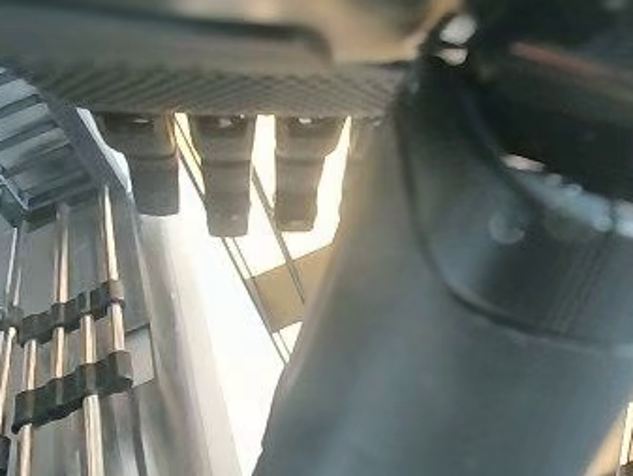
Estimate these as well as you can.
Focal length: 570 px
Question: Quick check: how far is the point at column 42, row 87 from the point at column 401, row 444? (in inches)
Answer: The distance from the point at column 42, row 87 to the point at column 401, row 444 is 2.4 inches.

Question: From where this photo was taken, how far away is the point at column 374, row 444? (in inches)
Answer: The point at column 374, row 444 appears at a camera distance of 2.4 inches.

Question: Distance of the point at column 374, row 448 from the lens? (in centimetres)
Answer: The depth of the point at column 374, row 448 is 6.0 centimetres.

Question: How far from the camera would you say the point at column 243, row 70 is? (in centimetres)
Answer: The point at column 243, row 70 is at a depth of 6.5 centimetres.

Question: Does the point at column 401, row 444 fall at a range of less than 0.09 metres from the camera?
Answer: yes

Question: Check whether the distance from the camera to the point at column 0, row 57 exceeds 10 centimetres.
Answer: no

